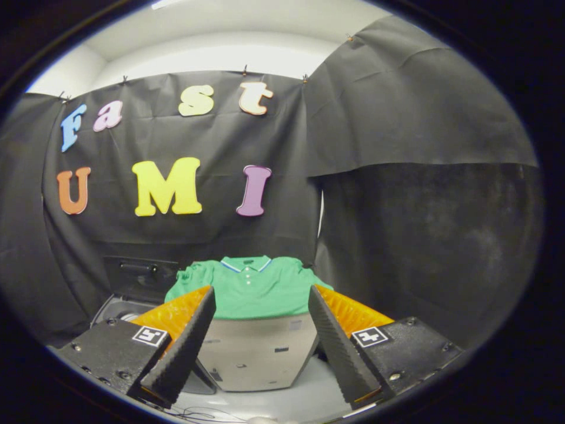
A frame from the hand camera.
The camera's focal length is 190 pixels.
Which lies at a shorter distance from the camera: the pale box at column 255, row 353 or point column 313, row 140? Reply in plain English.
Of point column 313, row 140 and the pale box at column 255, row 353, the one nearer the lens is the pale box at column 255, row 353.
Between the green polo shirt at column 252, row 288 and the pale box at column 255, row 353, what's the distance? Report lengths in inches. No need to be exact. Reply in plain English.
The Euclidean distance from the green polo shirt at column 252, row 288 to the pale box at column 255, row 353 measures 9 in.
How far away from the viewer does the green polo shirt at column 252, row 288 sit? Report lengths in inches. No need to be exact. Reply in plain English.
Looking through the camera, the green polo shirt at column 252, row 288 is about 18 in away.
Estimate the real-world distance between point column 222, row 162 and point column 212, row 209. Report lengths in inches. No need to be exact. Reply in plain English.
The straight-line distance between point column 222, row 162 and point column 212, row 209 is 11 in.
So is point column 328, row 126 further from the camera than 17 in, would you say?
Yes
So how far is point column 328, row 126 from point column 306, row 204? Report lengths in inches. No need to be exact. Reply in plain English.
As the crow flies, point column 328, row 126 to point column 306, row 204 is 18 in.
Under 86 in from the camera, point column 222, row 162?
Yes
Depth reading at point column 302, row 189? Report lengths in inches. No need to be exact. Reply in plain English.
The distance from the camera to point column 302, row 189 comes out to 38 in.
